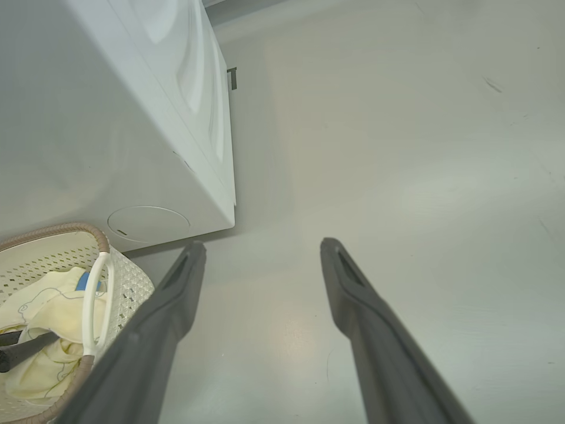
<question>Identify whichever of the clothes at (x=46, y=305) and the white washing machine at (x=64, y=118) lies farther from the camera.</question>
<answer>the clothes</answer>
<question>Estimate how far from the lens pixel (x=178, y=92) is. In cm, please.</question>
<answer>around 31 cm</answer>
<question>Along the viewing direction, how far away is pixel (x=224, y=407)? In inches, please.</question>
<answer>around 13 in</answer>
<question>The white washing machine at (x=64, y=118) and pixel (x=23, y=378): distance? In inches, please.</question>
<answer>around 11 in</answer>
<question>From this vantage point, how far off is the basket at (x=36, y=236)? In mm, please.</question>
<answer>around 361 mm</answer>
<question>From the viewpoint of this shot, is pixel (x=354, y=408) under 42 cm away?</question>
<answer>yes</answer>
